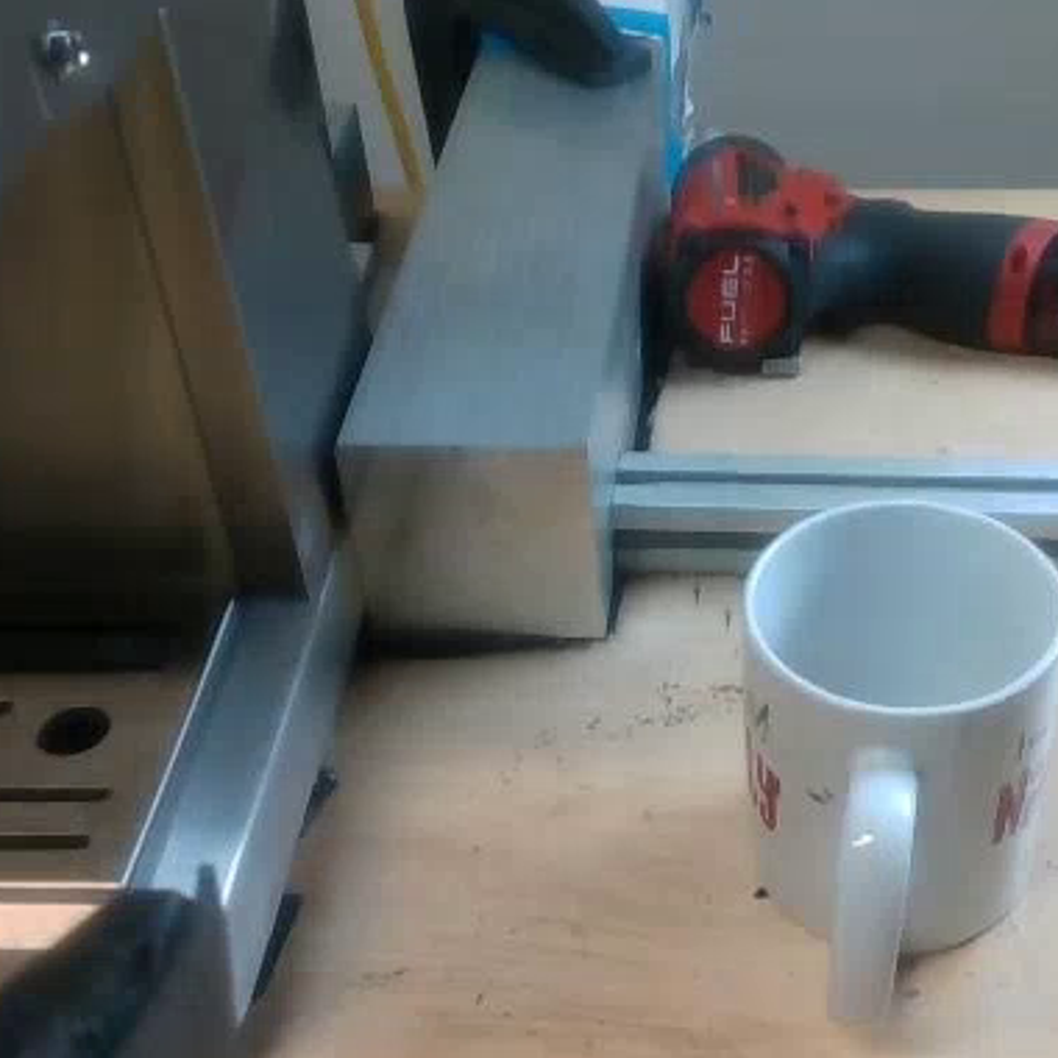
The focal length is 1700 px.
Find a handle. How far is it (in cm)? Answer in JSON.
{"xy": [875, 858], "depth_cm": 39.0}
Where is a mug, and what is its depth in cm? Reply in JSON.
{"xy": [906, 627], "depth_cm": 47.5}
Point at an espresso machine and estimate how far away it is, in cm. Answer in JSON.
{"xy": [65, 199], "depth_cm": 42.1}
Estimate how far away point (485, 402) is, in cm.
52.6
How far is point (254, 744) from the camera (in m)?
0.455
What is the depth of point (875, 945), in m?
0.401
